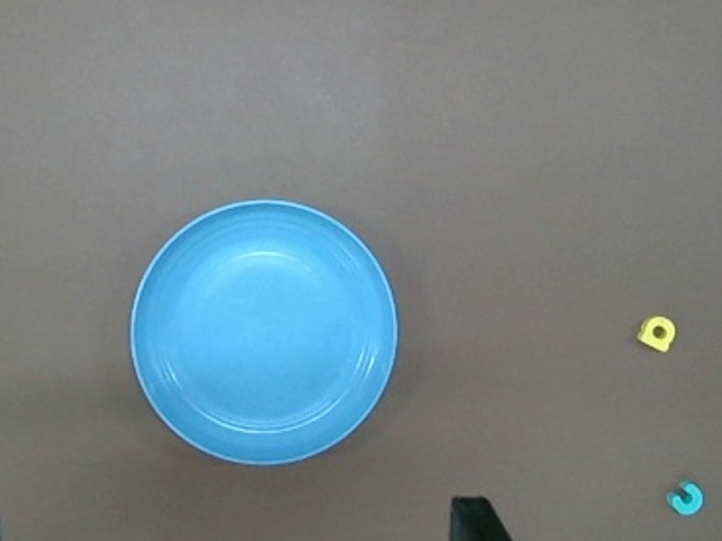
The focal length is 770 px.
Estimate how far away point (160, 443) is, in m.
0.587
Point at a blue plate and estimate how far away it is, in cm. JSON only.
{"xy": [262, 323], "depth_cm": 58.3}
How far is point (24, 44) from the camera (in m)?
0.575
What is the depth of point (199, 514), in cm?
58.9
